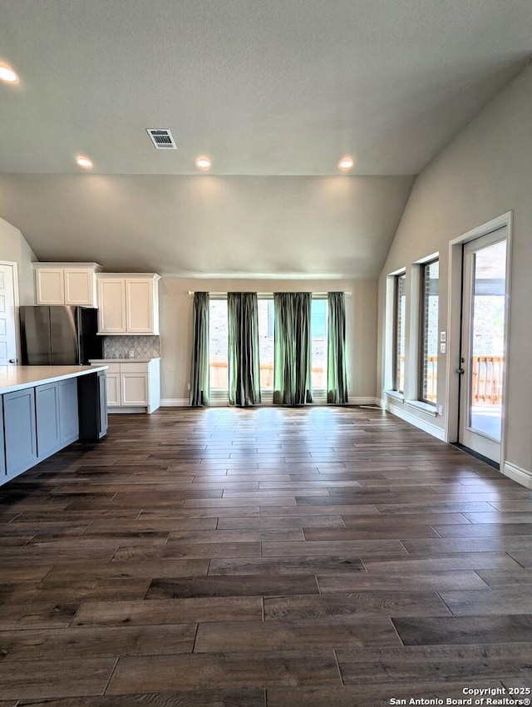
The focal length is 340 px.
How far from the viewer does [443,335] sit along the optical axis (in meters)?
4.22

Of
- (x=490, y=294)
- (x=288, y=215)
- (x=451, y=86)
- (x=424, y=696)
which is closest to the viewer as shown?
(x=424, y=696)

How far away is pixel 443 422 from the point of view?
4.24m

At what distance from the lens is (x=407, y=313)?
5160mm

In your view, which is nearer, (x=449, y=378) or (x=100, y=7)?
(x=100, y=7)

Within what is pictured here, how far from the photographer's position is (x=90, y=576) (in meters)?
1.86

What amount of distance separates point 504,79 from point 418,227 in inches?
76.3

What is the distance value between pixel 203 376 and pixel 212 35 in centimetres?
499

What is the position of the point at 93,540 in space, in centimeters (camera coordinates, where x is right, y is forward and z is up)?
(-113, 220, -122)

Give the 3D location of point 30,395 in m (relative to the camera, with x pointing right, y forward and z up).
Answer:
(-2.11, 3.02, -0.38)

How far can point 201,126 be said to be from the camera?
3.56 meters

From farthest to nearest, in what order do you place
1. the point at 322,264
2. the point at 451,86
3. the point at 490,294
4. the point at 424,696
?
the point at 322,264 → the point at 490,294 → the point at 451,86 → the point at 424,696

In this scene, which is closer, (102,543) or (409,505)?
(102,543)

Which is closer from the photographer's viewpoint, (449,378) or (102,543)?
(102,543)

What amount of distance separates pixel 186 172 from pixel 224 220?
94cm

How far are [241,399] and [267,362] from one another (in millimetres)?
912

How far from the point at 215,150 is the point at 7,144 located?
2.38m

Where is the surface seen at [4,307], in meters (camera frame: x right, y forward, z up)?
(-4.15, 5.36, 0.73)

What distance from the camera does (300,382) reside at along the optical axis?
661cm

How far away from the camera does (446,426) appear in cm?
416

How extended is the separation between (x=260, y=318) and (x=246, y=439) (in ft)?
9.82

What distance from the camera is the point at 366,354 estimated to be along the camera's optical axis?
22.2ft

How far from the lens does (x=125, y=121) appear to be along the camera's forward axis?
11.4 feet
